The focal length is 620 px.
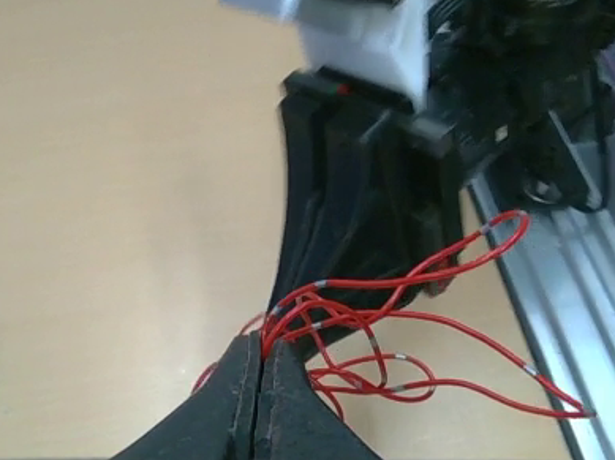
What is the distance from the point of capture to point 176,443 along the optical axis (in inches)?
3.24

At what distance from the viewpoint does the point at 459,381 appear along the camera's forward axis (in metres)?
0.38

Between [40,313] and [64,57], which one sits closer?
[40,313]

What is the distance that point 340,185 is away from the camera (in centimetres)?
24.8

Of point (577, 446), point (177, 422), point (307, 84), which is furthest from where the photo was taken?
point (577, 446)

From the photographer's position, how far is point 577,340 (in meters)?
0.40

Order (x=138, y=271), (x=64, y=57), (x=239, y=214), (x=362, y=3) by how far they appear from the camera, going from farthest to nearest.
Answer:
(x=64, y=57), (x=239, y=214), (x=138, y=271), (x=362, y=3)

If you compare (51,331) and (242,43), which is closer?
(51,331)

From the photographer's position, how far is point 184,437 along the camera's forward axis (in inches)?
3.32

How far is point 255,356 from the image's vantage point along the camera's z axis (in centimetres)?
12.6

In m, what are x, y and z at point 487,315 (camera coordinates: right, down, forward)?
(0.120, 0.057, 0.412)

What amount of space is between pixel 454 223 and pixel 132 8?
18.19 inches

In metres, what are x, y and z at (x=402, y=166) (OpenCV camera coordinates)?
(0.037, -0.024, 0.245)

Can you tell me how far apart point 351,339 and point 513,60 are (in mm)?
201

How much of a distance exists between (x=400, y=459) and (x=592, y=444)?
0.374 feet

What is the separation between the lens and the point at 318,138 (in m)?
0.25

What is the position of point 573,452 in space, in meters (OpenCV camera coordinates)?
(0.158, 0.132, 0.359)

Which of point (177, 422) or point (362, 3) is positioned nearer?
point (177, 422)

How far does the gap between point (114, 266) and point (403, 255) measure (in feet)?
0.79

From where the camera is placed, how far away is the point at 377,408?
373 millimetres

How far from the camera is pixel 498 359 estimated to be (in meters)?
0.39

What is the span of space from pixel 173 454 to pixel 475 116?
215 millimetres

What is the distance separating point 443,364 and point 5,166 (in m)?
0.37
